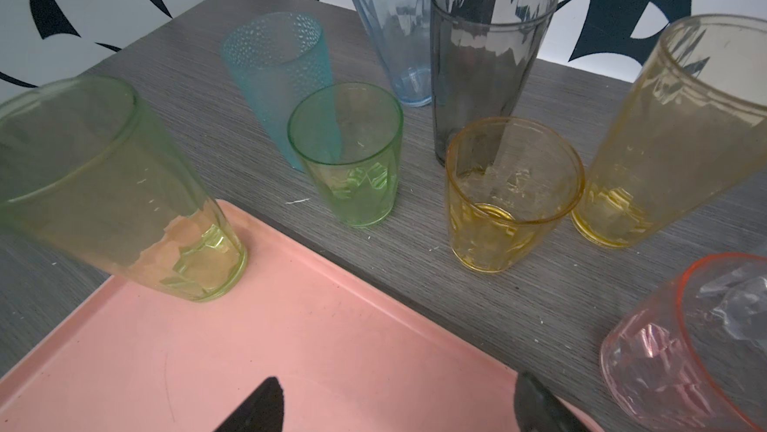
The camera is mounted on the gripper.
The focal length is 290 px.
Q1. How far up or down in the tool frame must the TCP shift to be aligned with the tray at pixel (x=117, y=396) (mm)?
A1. down: 109

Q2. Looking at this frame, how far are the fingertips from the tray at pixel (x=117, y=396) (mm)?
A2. 236

